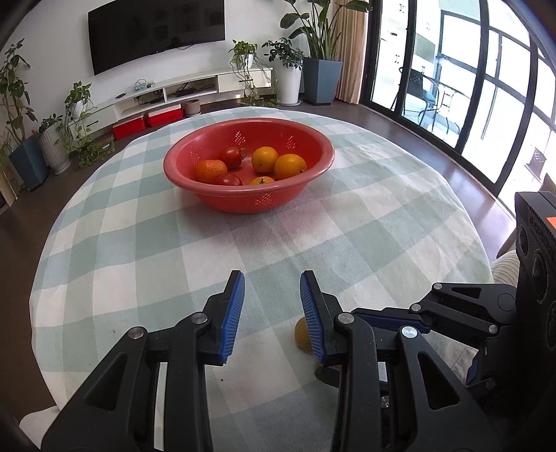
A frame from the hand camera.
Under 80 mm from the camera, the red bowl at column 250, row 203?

no

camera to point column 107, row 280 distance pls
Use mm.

~166 mm

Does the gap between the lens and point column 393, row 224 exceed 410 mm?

no

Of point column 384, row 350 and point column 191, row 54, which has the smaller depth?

point column 384, row 350

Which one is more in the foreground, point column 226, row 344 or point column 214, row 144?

point column 226, row 344

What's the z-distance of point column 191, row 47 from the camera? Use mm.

~1458 mm

